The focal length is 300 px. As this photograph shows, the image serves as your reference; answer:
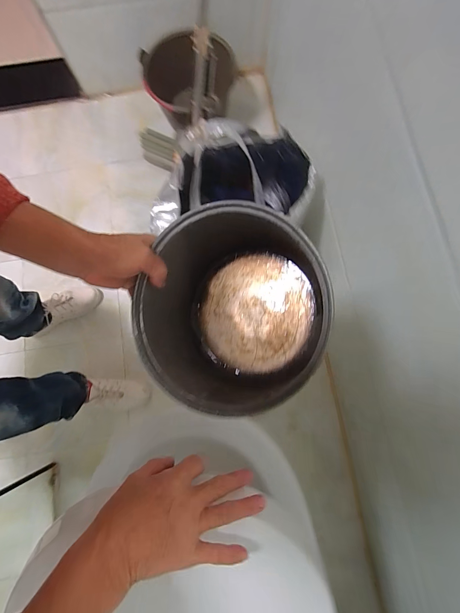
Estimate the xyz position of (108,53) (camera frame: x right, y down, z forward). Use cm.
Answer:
(-35.0, -73.0, 86.7)

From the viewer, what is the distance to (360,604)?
707 mm

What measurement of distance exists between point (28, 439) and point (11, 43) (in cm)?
190.1

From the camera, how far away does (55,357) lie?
909 mm

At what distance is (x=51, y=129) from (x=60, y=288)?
0.561 m

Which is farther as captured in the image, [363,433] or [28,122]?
[28,122]

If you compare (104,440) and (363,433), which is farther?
(104,440)

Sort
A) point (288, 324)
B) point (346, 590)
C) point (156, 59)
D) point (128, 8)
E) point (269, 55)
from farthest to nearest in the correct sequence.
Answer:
point (269, 55) > point (156, 59) > point (128, 8) > point (346, 590) > point (288, 324)

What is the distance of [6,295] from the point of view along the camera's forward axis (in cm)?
60.0

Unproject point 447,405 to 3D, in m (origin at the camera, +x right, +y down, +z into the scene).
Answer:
(0.507, 0.232, 0.700)

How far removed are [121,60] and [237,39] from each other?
41.8 cm

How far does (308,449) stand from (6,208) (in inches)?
31.47

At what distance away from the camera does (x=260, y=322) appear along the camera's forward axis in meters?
0.386

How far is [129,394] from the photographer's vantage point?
816mm

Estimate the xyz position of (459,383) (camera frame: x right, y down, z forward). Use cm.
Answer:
(53.1, 17.9, 69.6)

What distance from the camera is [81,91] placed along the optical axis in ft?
3.367

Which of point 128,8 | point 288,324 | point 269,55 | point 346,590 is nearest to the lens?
point 288,324

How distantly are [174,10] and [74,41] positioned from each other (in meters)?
0.295

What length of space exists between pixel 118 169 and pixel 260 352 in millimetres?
891

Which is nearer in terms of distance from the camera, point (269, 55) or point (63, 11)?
point (63, 11)

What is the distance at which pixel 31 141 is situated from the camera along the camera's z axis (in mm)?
1004

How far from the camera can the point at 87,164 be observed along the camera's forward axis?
1005mm

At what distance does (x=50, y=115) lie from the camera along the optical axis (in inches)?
40.09
